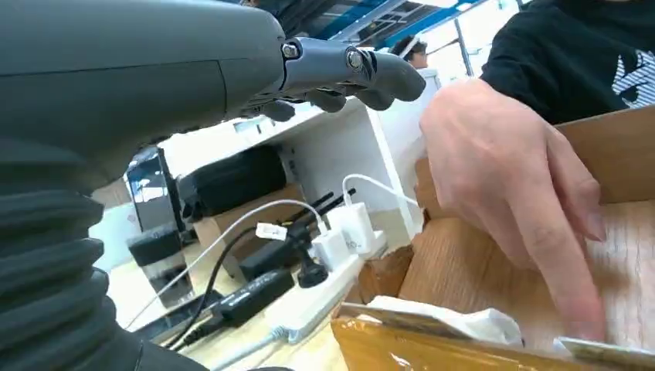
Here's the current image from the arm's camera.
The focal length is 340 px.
Q1. Give me the range from the camera to pixel [575, 137]. [millimeters]
A1. 233 millimetres

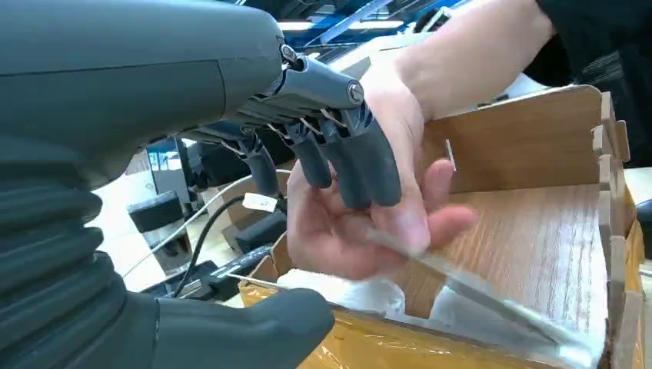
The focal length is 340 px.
Q2. Give me the range from the camera to pixel [197, 176]. [millimeters]
A2. 747 millimetres

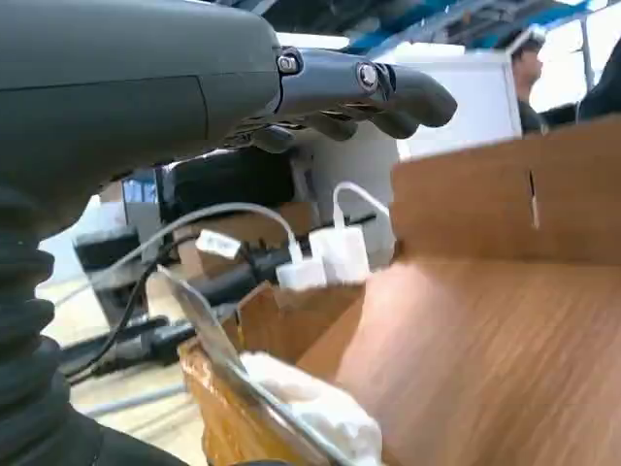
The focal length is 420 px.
Q3. Give me the range from the camera to pixel [451, 162]. [millimeters]
A3. 237 millimetres

